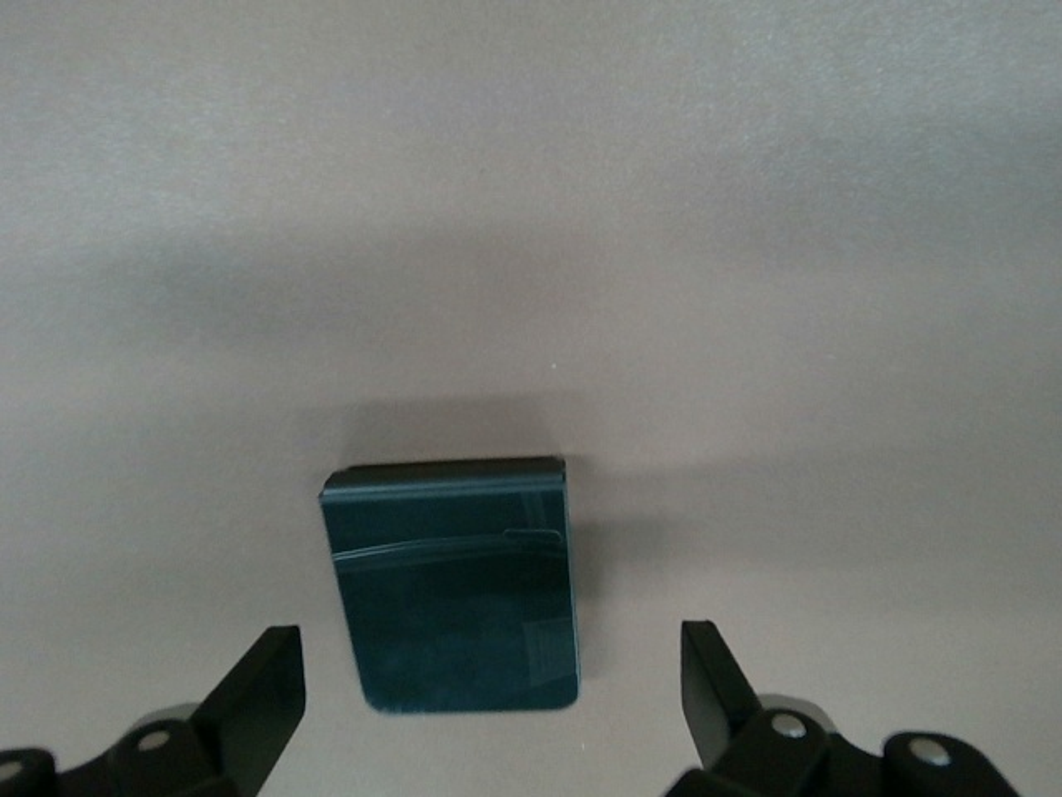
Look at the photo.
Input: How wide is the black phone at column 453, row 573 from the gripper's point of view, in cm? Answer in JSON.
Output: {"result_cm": 6.8}
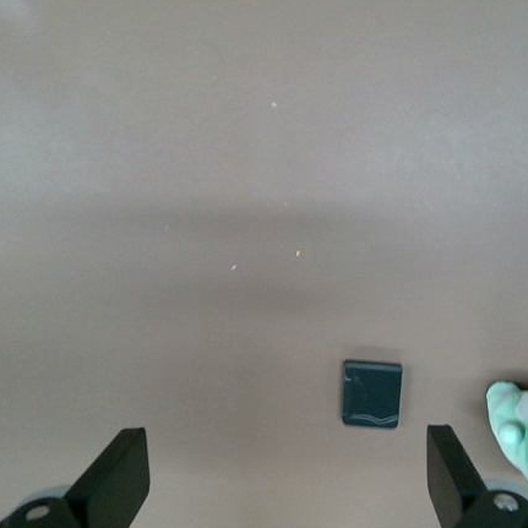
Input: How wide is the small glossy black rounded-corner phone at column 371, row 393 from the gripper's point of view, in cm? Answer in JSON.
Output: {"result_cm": 7.5}
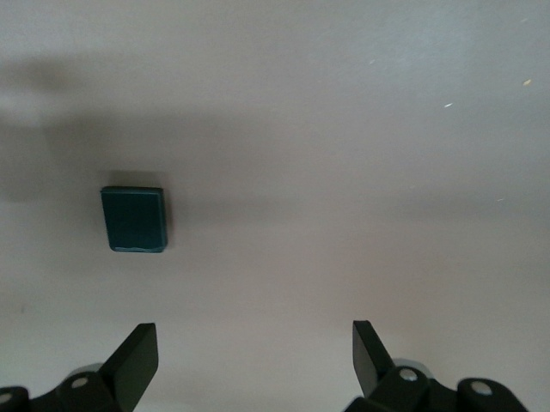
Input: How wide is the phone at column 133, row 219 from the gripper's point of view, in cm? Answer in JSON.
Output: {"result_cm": 7.3}
